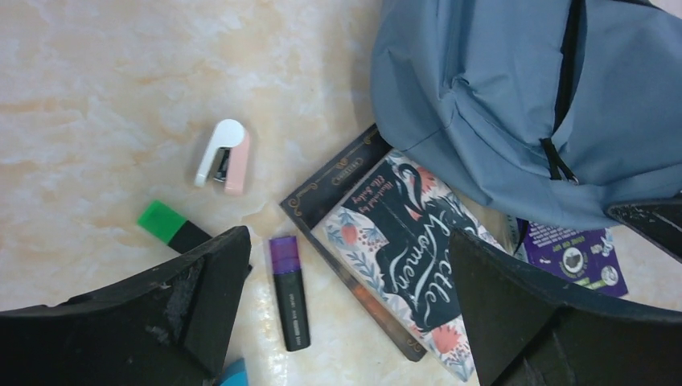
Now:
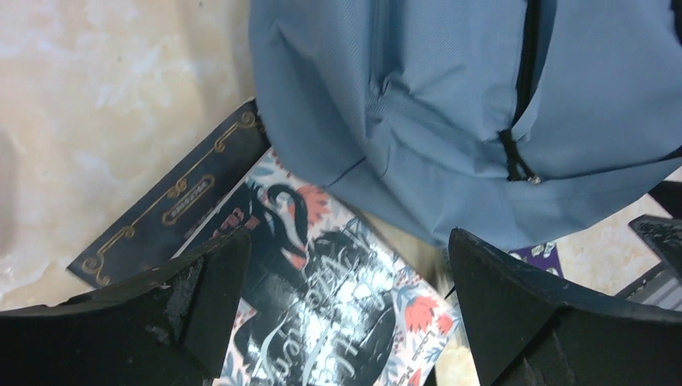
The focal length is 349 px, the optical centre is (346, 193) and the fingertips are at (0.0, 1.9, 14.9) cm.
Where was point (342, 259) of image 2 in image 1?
[442, 218]
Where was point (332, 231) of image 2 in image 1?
[437, 198]
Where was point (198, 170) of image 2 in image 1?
[354, 154]
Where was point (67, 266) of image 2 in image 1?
[280, 203]
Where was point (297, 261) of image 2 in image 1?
[413, 215]
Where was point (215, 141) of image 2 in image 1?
[365, 138]
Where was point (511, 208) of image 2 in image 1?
[555, 198]
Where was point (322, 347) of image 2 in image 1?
[428, 276]
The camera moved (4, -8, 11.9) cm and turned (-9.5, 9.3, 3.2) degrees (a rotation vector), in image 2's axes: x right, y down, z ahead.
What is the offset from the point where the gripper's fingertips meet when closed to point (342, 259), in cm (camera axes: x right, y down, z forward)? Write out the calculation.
Same point in image 1: (442, 218)
Lens distortion: small
Corrected for the turn = (442, 218) rotated by (9.5, -9.3, -3.2) degrees = (383, 156)
Disparity in y = 156 - 259 = -103 px
Pixels from centre = 156 - 193 = -37 px
Depth = (focal length × move down - pixels from centre × move ahead) / disparity = (349 × (-8) - (-37) × 11.9) / (-103) = (-2792 - (-440.3)) / (-103) = -2351.7 / (-103) = 22.8 cm
Right of the camera = (x - centre x) × depth / focal length = (342 - 346) × 22.8 / 349 = -0.3 cm
Down from the camera = (y - centre y) × depth / focal length = (259 - 193) × 22.8 / 349 = 4.3 cm
From the fingertips = (right, down, depth) - fingertips = (-0.3, 4.3, 22.8) - (0.0, 1.9, 14.9) = (-0.3, 2.4, 7.9) cm
Is that point where the fingertips would close? no
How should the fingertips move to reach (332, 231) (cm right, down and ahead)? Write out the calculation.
Same point in image 1: (437, 198)
Lens distortion: small
Corrected for the turn = (437, 198) rotated by (9.5, -9.3, -3.2) degrees = (378, 137)
Disparity in y = 137 - 231 = -94 px
Pixels from centre = 137 - 193 = -56 px
Depth = (focal length × move down - pixels from centre × move ahead) / disparity = (349 × (-8) - (-56) × 11.9) / (-94) = (-2792 - (-666.4)) / (-94) = -2125.6 / (-94) = 22.6 cm
Right of the camera = (x - centre x) × depth / focal length = (332 - 346) × 22.6 / 349 = -0.9 cm
Down from the camera = (y - centre y) × depth / focal length = (231 - 193) × 22.6 / 349 = 2.5 cm
From the fingertips = (right, down, depth) - fingertips = (-0.9, 2.5, 22.6) - (0.0, 1.9, 14.9) = (-0.9, 0.6, 7.7) cm
Is that point where the fingertips would close? no
